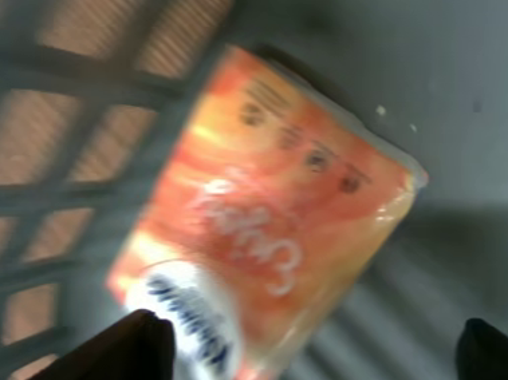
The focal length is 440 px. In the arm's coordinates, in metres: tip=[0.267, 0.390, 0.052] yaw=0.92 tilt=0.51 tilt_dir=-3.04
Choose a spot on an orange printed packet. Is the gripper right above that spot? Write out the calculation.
Orange printed packet: at (271, 230)
Where the gripper would land: (311, 334)
Offset right in the image ≈ -0.009 m
Offset up in the image ≈ 0.023 m
Image right, in the arm's axes = (cos(yaw), sin(yaw)) = (cos(0.92), sin(0.92)) = (0.606, 0.796)
Image up, in the arm's axes = (-sin(yaw), cos(yaw)) = (-0.796, 0.606)
Move = offset right × image right + offset up × image up = -0.009 × (0.606, 0.796) + 0.023 × (-0.796, 0.606) = (-0.024, 0.007) m
New position = tip + move = (0.267, 0.390) + (-0.024, 0.007) = (0.243, 0.397) m
Distance to move = √((-0.024)² + 0.007²) = 0.025 m
Lined up (within 0.02 m)? 0.025 ≥ 0.02, so no
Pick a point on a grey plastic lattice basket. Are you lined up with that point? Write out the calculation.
Grey plastic lattice basket: at (3, 62)
Where the gripper would land: (311, 334)
Offset right in the image ≈ -0.046 m
Offset up in the image ≈ 0.057 m
Image right, in the arm's axes = (cos(yaw), sin(yaw)) = (cos(0.92), sin(0.92)) = (0.606, 0.796)
Image up, in the arm's axes = (-sin(yaw), cos(yaw)) = (-0.796, 0.606)
Move = offset right × image right + offset up × image up = -0.046 × (0.606, 0.796) + 0.057 × (-0.796, 0.606) = (-0.073, -0.002) m
New position = tip + move = (0.267, 0.390) + (-0.073, -0.002) = (0.194, 0.388) m
Distance to move = √((-0.073)² + (-0.002)²) = 0.073 m
Lined up (within 0.02 m)? 0.073 ≥ 0.02, so no
